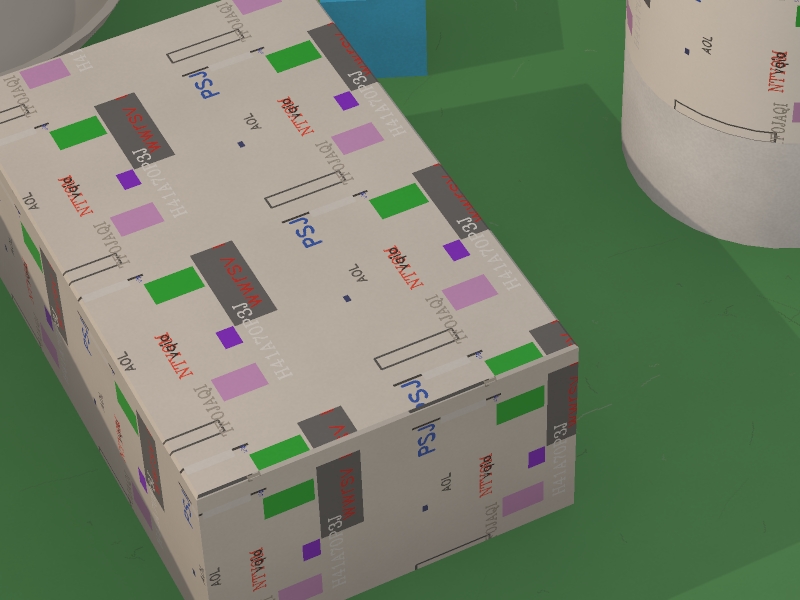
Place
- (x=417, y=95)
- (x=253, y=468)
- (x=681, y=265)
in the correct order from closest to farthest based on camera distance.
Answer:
1. (x=253, y=468)
2. (x=681, y=265)
3. (x=417, y=95)

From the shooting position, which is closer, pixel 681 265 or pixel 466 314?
pixel 466 314

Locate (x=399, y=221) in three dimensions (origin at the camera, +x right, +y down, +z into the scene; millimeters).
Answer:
(0, -20, 700)

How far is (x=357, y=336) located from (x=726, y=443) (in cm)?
11.3

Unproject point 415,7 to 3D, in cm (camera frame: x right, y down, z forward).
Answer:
(0.4, -8.4, 80.8)

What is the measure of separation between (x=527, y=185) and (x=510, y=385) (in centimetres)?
13.7

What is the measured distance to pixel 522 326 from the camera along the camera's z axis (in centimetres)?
67.5

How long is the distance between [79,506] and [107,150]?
0.092 m

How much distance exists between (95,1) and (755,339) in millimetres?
224

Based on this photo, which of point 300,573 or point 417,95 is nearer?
point 300,573

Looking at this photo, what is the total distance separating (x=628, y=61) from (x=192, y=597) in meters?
0.201

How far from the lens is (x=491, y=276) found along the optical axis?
0.686 metres

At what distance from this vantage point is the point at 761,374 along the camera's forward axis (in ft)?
2.439

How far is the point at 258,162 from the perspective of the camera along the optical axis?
716mm

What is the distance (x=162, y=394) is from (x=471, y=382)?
73 mm

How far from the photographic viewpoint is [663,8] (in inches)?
29.00

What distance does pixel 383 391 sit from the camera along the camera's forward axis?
0.662 m

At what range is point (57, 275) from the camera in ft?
2.290

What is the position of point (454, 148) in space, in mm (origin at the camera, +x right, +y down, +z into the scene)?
(16, -44, 806)

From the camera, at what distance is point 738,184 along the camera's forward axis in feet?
2.496

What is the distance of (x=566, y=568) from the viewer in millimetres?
701

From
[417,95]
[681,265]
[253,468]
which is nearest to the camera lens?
[253,468]
